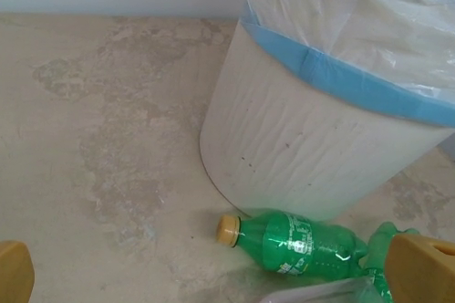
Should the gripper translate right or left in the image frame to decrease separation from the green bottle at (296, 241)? Right.
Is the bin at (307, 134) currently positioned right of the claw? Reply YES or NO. YES.
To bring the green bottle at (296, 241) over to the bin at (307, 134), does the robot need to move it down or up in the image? Up.
